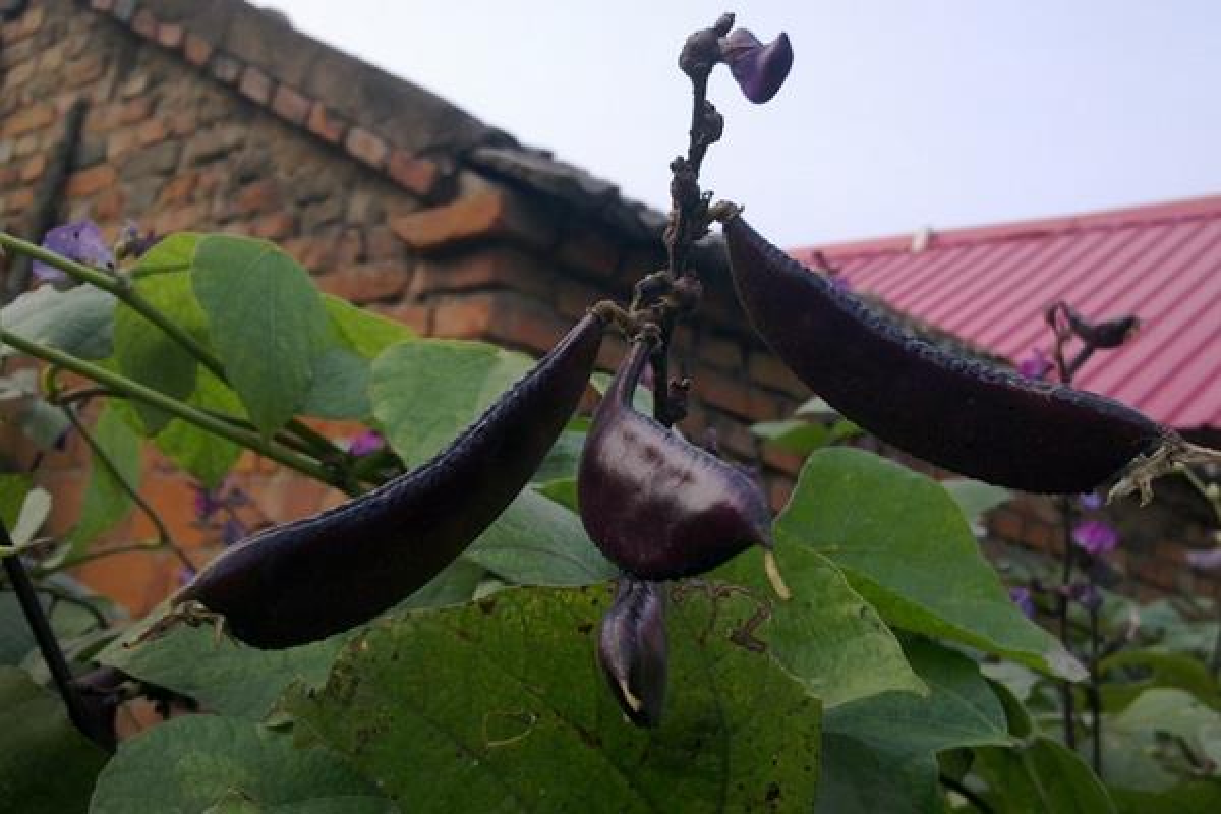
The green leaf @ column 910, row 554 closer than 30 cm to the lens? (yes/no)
No
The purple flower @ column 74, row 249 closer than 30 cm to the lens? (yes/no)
No
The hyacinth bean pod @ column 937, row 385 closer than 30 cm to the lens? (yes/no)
No
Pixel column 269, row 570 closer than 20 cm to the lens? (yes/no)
No
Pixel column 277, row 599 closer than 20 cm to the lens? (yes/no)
No
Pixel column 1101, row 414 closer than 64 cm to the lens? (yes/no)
Yes
